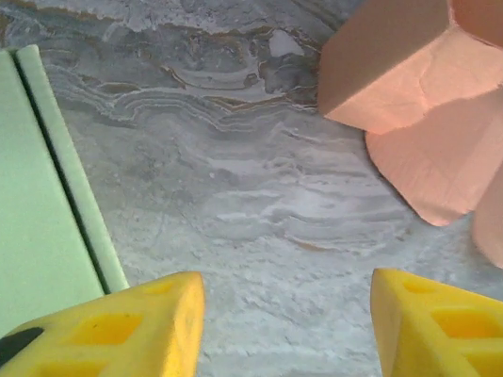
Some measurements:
the pale green sheet at x=22, y=207 lateral offset from jaws (centimetres; use signs: + is left) = 7.4
the pale green sheet at x=22, y=207 forward offset from the fingertips along the tool axis (centimetres) = 1.7
